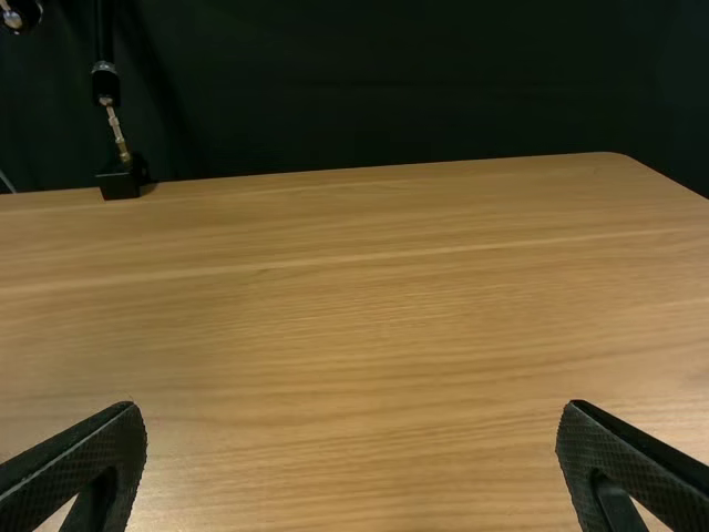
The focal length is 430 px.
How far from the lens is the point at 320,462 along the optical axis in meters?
0.24

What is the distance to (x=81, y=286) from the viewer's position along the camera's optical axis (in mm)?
395

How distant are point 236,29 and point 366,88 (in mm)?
197

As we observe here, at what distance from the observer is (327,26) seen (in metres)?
0.59

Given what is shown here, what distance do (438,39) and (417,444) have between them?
1.825ft

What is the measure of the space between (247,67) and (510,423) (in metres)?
0.58

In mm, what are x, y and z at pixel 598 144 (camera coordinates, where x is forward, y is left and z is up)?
(682, -402, 198)

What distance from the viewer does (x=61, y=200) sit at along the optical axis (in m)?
0.56

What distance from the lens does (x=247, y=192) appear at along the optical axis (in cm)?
55.3

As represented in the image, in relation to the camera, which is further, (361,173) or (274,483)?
(361,173)

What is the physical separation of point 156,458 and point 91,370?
0.10 metres

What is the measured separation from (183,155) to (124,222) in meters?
0.22

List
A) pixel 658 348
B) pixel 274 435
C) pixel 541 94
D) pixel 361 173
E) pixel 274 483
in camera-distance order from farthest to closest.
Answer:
1. pixel 541 94
2. pixel 361 173
3. pixel 658 348
4. pixel 274 435
5. pixel 274 483

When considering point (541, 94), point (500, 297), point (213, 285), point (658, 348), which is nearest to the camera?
point (658, 348)

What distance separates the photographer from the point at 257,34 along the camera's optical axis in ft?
1.94

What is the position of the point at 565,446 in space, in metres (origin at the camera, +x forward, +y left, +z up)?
(0.091, -0.047, -0.038)

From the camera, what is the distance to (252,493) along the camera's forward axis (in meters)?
0.23

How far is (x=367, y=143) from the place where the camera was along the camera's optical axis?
67.6cm

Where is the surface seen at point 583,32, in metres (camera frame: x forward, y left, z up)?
(0.597, -0.331, 0.331)

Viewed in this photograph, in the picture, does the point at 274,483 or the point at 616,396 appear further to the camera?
the point at 616,396

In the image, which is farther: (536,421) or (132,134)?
(132,134)

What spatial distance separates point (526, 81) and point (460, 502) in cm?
60.6

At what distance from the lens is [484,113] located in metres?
0.65
